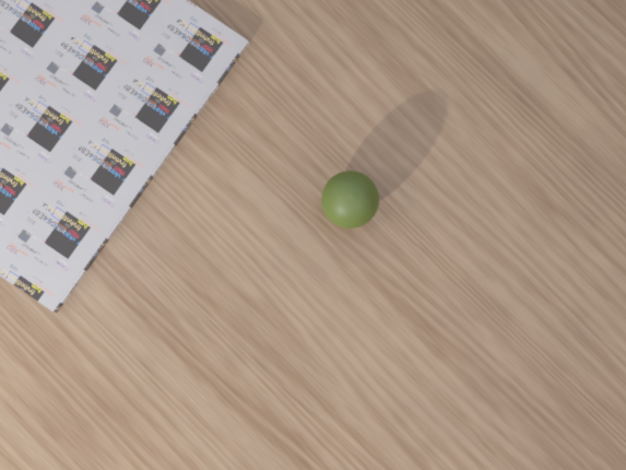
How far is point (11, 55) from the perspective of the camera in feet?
2.047

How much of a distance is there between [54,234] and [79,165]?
0.178ft

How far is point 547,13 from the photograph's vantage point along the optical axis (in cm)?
66.0

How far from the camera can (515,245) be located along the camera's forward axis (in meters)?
0.641

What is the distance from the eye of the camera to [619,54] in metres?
0.660

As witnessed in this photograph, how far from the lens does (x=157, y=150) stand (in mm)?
623

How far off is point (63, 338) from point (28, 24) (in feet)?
0.777

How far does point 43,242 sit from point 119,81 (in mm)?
133

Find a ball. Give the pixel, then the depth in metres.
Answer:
(350, 199), 0.594 metres

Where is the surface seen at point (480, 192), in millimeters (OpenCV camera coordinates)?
(129, -32, 643)

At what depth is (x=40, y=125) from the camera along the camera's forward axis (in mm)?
620

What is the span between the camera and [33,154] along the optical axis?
61.7 centimetres

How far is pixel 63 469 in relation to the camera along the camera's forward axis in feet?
1.988

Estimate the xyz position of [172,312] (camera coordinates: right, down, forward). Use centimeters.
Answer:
(-10.5, 5.7, 62.1)

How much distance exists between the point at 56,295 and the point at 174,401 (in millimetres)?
116
